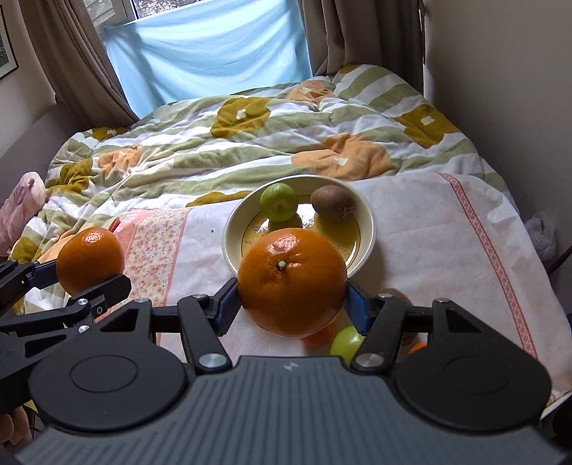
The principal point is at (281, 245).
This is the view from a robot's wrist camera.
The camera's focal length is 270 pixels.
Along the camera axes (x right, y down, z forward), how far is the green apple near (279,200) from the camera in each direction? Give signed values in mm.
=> (-14, -26, 362)
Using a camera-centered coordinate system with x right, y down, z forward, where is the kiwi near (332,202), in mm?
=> (56, -23, 346)
